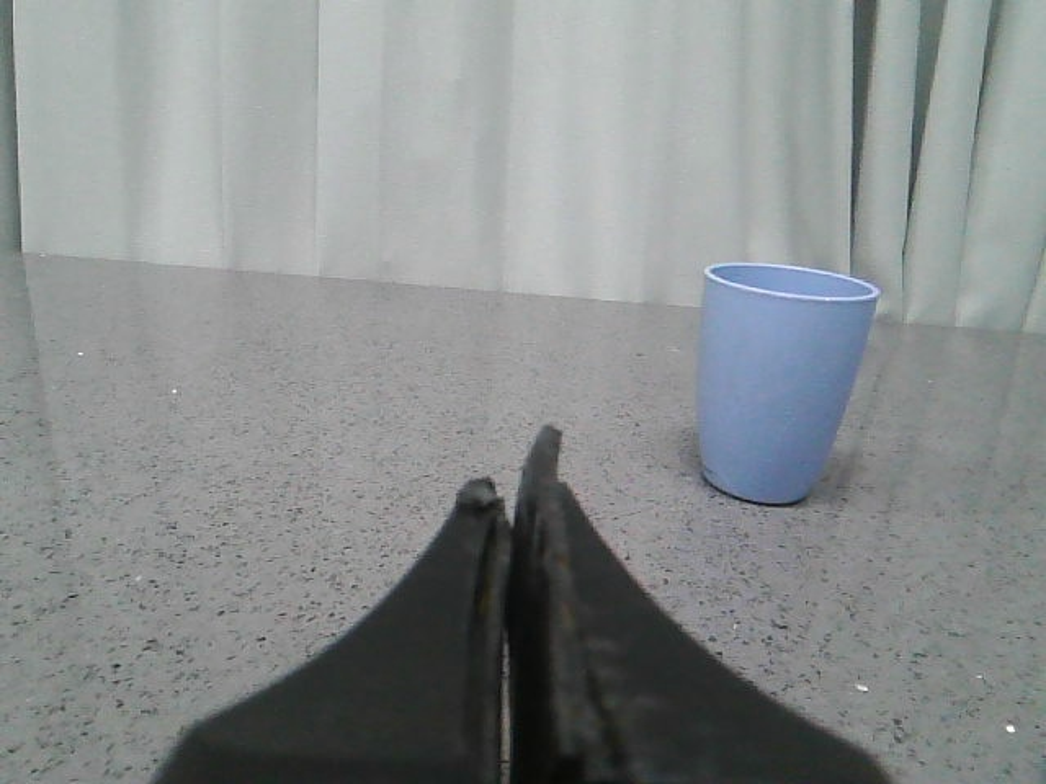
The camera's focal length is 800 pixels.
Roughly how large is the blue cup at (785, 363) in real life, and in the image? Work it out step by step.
Real size: about 12.0 cm
Opposite edges: (775, 503), (793, 267)
Size in pixels = sqrt((793 - 775)^2 + (503 - 267)^2) = 237 px
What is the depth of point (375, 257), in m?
0.788
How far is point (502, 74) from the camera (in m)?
0.738
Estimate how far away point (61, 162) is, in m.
0.778
